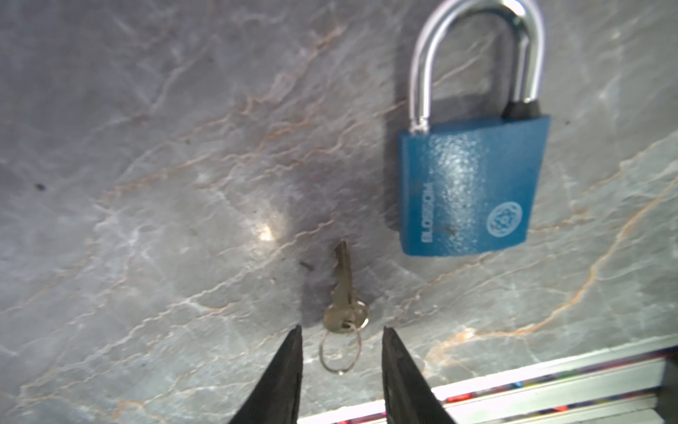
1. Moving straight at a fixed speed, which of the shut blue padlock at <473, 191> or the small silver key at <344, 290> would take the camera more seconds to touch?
The small silver key.
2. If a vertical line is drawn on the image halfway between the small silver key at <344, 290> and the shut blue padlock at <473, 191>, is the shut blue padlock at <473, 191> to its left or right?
Right.
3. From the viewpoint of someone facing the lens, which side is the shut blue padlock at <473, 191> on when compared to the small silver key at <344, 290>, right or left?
Left.
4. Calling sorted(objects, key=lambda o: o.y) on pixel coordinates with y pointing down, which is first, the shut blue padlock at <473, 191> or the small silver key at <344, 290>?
The shut blue padlock.
